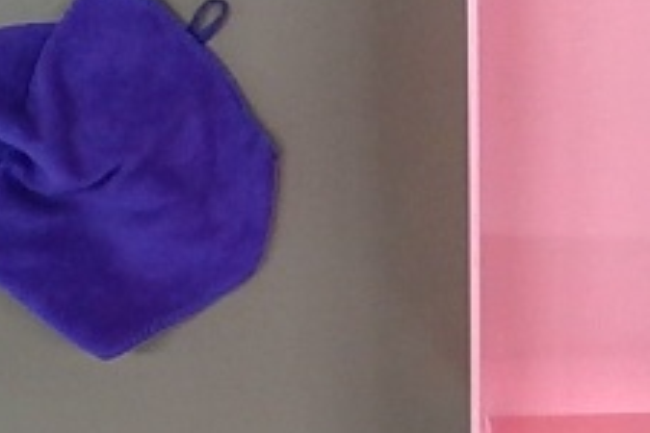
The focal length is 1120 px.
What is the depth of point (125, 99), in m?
0.579
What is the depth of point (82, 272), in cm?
60.7
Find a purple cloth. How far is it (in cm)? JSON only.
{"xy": [99, 160], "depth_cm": 58.4}
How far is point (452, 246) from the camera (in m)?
0.616
